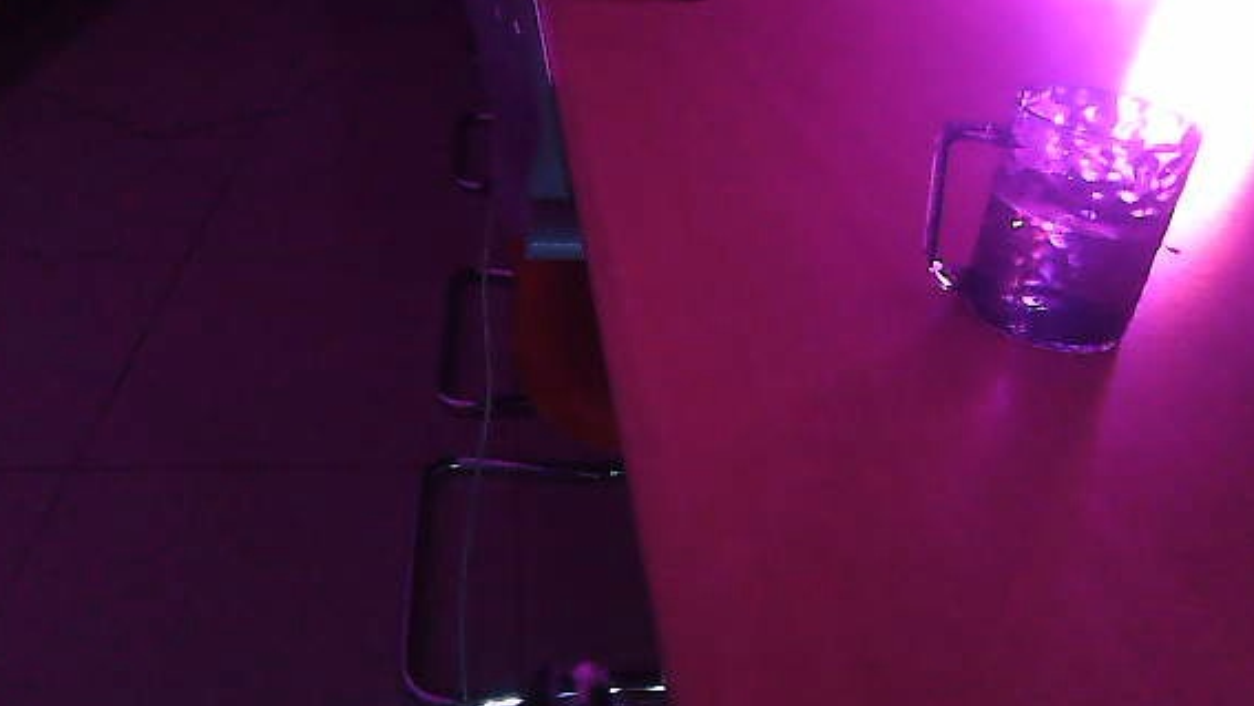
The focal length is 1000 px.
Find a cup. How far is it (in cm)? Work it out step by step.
Position in the image: (1093, 171)
Edge pixels: (996, 326), (1090, 90)
Size in the image = √((1090 − 996)² + (326 − 90)²) = 254 px
Physical size ≈ 10.9 cm
Depth = focal length × physical size / size in the image = 1000 × 10.9 / 254 = 42.9 cm
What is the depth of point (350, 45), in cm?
289.0
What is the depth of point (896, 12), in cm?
94.2
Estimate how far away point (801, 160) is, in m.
0.591
